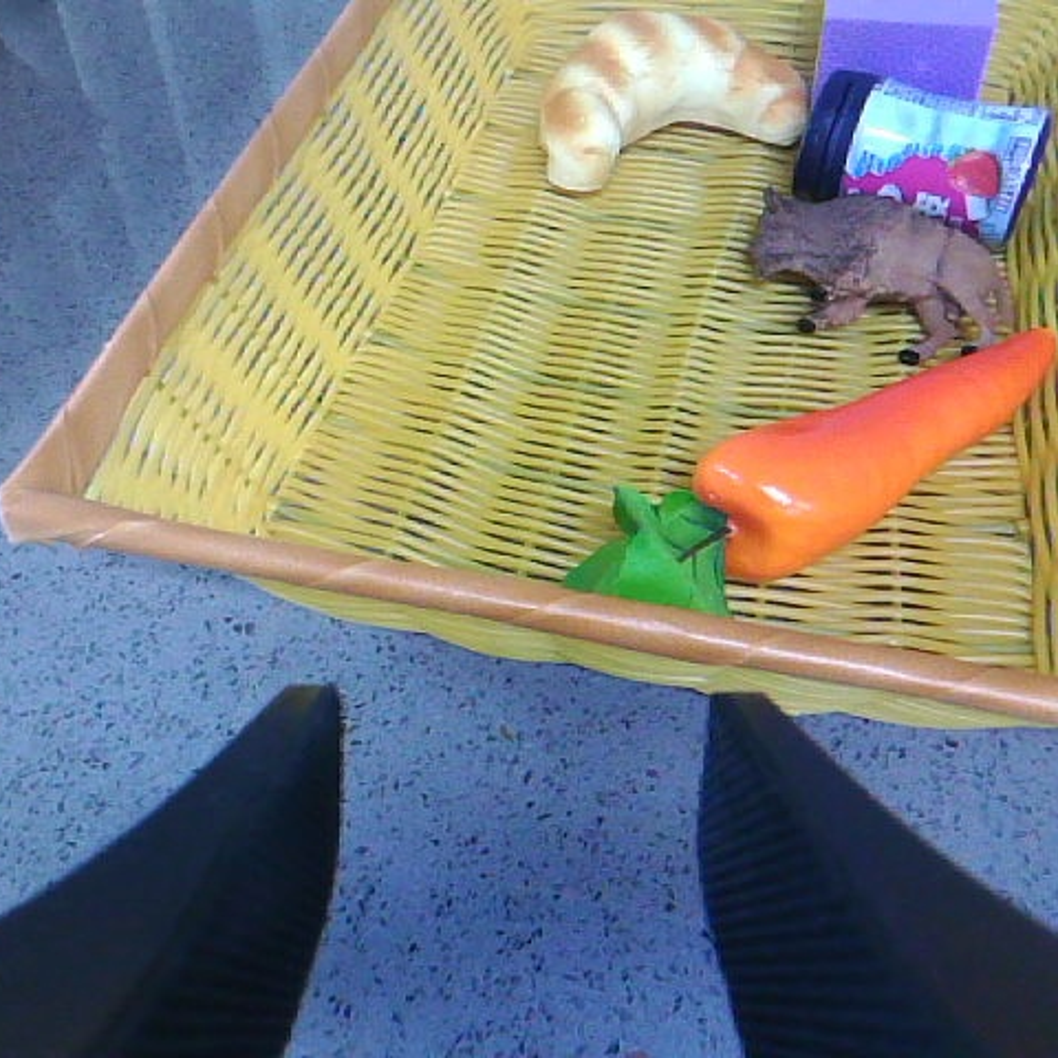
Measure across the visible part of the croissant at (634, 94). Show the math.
True size ≈ 10.1 cm
Opposite edges: (540, 117), (782, 59)
Size in pixels = √((782 − 540)² + (117 − 59)²) = 249 px
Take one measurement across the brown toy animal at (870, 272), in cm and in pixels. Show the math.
True size ≈ 9.0 cm
Opposite edges: (754, 236), (1013, 316)
Size in pixels = √((1013 − 754)² + (316 − 236)²) = 271 px
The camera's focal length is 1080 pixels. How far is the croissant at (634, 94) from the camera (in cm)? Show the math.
Depth = focal length × true size / size in pixels = 1080 × 10.1 / 249 = 43.8 cm
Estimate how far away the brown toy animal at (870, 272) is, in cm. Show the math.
Depth = focal length × true size / size in pixels = 1080 × 9.0 / 271 = 35.9 cm
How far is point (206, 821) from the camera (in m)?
0.084
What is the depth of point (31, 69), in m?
0.489
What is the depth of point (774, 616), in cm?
29.5
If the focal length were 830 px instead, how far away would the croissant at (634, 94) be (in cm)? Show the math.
Depth = focal length × true size / size in pixels = 830 × 10.1 / 249 = 33.7 cm
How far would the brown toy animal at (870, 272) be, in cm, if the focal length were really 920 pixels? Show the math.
Depth = focal length × true size / size in pixels = 920 × 9.0 / 271 = 30.6 cm
